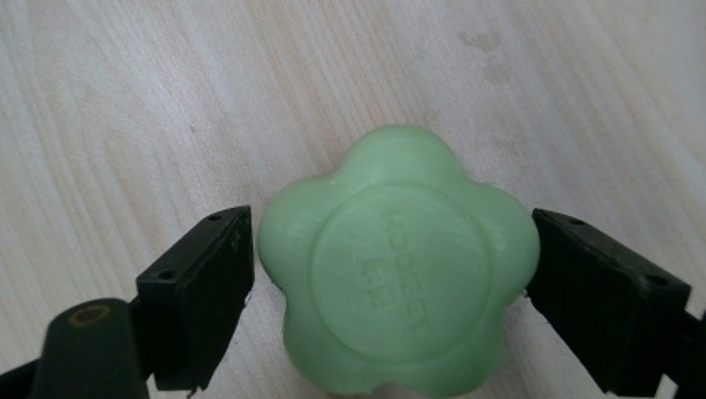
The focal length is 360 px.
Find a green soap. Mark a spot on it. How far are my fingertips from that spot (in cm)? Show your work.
Where the fingertips would meet: pixel (380, 227), depth ≈ 11.2 cm
Green soap: pixel (398, 245), depth ≈ 7.5 cm
Forward = object depth - fingertip depth = 7.5 - 11.2 = -3.7 cm
Right of the fingertips ≈ 0.1 cm
Down from the fingertips ≈ 0.1 cm
Total distance = √(forward² + right² + down²) = √((-3.7)² + 0.1² + 0.1²) = 3.7 cm
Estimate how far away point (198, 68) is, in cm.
10.9
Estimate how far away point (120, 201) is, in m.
0.110
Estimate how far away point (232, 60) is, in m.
0.108
